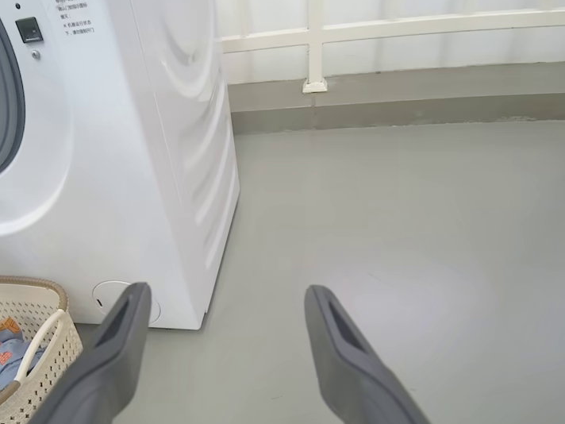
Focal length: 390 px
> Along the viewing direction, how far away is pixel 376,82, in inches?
Close to 49.9 inches.
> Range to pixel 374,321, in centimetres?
Estimated at 61.9 centimetres.
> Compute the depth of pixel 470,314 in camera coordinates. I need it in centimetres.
About 62.4 centimetres from the camera.
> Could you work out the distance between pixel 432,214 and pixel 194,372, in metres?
0.544 metres or so.
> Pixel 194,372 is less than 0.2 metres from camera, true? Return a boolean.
False
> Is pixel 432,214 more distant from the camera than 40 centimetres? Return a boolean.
True
